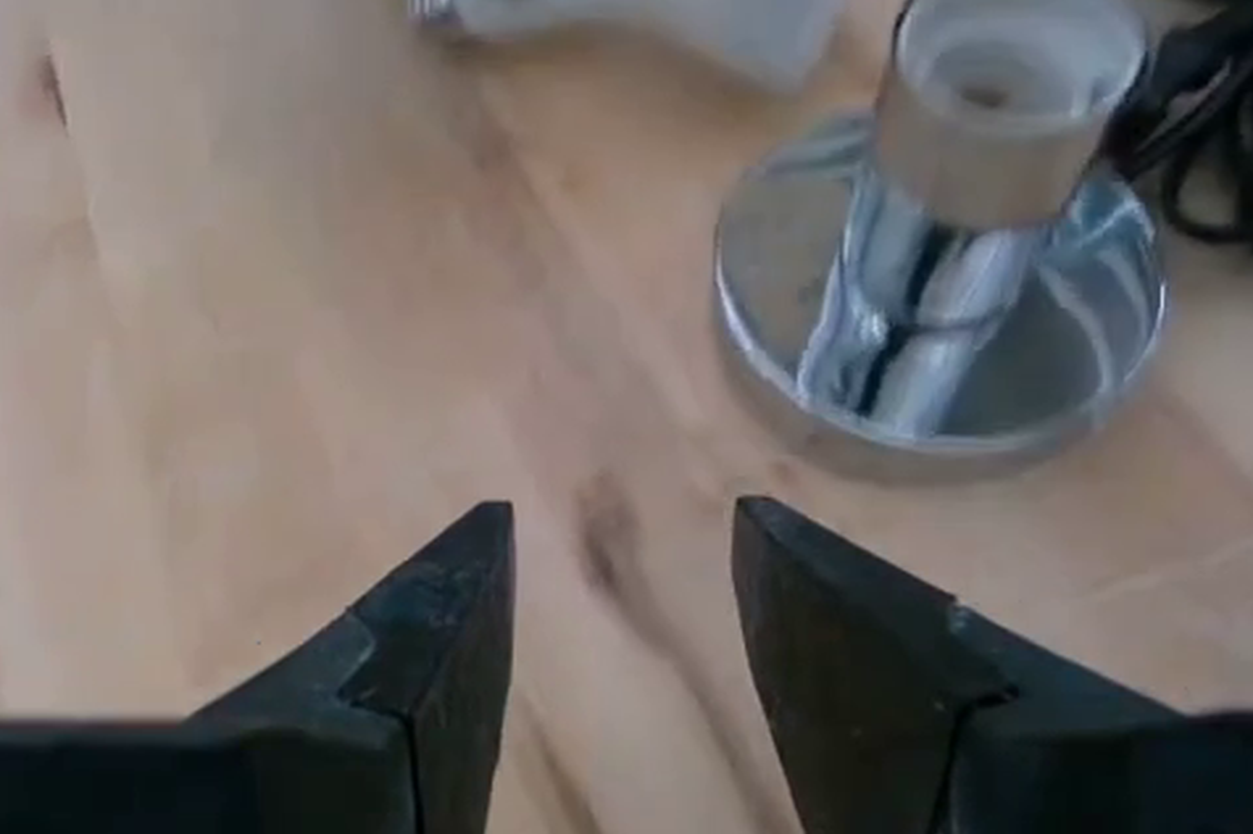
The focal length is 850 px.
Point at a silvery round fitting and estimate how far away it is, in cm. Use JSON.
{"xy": [938, 274], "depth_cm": 17.0}
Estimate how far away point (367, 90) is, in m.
0.274
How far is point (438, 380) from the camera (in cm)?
21.9
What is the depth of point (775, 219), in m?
0.220
